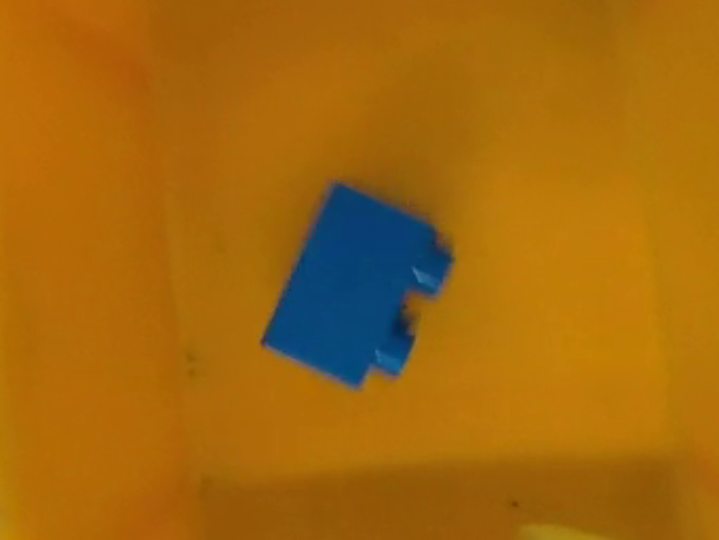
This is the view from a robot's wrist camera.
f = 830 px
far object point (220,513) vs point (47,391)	point (220,513)
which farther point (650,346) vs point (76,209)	point (650,346)
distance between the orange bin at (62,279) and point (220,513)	2.8 inches
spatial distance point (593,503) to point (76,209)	4.5 inches
